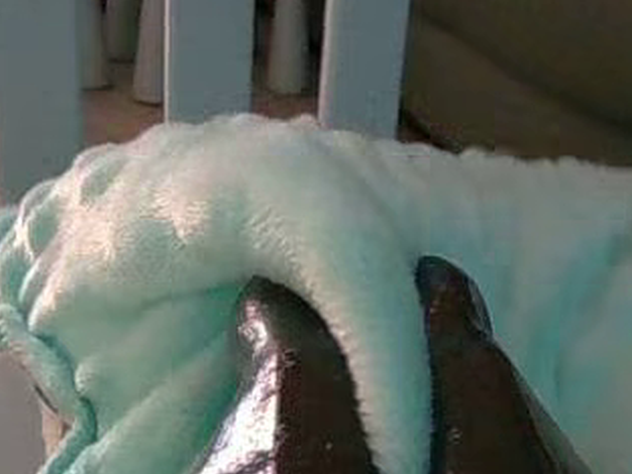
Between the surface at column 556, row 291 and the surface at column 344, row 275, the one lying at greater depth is the surface at column 556, row 291.
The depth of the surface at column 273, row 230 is 9 cm.
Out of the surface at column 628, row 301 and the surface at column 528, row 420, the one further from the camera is the surface at column 628, row 301.
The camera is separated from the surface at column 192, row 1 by 43 cm.
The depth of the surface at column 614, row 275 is 13 cm.
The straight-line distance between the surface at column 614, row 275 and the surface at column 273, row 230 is 7 cm.
